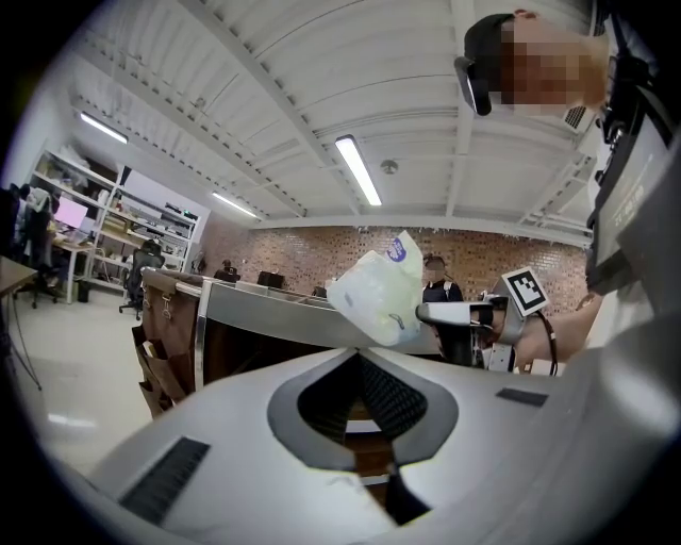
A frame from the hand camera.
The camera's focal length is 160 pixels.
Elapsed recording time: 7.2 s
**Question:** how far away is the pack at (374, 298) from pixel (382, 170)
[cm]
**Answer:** Somewhere around 308 cm.

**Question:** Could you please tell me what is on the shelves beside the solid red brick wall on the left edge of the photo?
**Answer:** The wall at the left edge is actually white rather than red brick, and its shelves hold assorted items.

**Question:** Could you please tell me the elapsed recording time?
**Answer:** 7.2 seconds

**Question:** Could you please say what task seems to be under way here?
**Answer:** Someone seems to be handling a pale plastic packet with a hand-held gripper.

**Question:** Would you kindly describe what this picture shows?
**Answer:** A wide-angle view from a gripper shows a pale plastic packet held up by another gripper device in a workshop-like office with a white ceiling, a brick wall and shelves, while a person in a dark cap stands close by.

